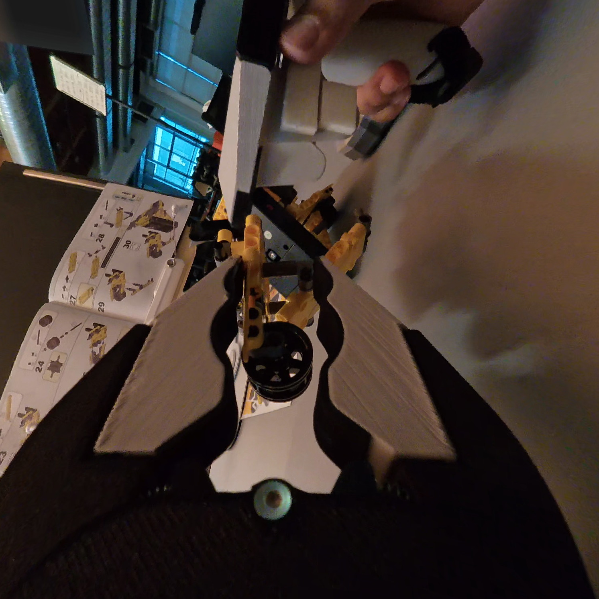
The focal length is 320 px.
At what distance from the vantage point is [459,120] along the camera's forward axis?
22.4 cm

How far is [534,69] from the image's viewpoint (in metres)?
0.182

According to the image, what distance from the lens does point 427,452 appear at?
6.5cm

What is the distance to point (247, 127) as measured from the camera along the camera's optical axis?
0.439 ft

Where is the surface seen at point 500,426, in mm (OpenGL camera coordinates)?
(42, -27, -71)

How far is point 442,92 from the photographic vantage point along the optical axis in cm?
18.6

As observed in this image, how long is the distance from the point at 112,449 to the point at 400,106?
0.690 feet

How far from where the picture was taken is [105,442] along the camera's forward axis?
62 millimetres

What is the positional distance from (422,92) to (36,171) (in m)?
0.513

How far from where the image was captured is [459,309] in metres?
0.172

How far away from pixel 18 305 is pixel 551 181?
1.647 ft

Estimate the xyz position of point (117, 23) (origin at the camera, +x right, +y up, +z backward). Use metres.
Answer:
(-2.807, 4.231, -4.724)

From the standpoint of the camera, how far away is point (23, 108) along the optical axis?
2.870m

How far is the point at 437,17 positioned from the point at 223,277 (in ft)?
0.593

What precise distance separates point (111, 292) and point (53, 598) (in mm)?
393

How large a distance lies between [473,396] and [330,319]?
4.2cm

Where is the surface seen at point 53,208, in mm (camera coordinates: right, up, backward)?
(-333, 124, -414)

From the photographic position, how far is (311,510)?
5.1cm
